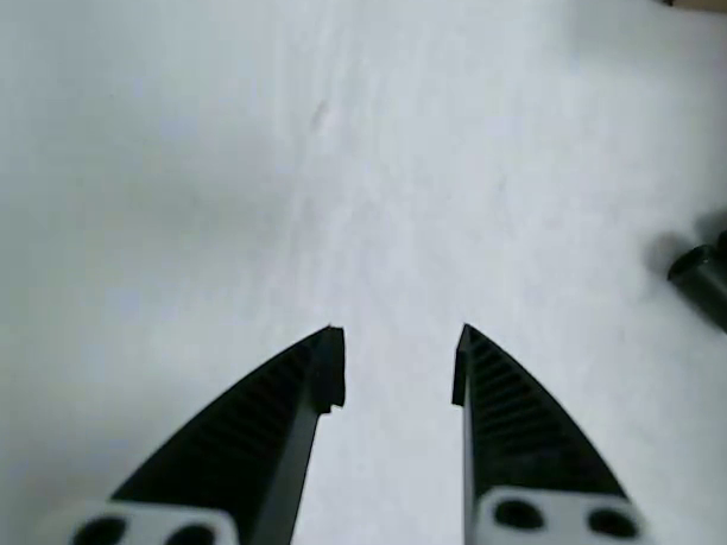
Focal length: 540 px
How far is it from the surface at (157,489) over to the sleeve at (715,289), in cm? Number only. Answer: 18.0
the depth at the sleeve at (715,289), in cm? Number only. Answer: 18.0
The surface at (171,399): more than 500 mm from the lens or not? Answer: no
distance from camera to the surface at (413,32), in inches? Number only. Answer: 7.5
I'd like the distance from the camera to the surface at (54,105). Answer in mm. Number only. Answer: 195
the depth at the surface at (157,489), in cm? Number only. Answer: 8.2
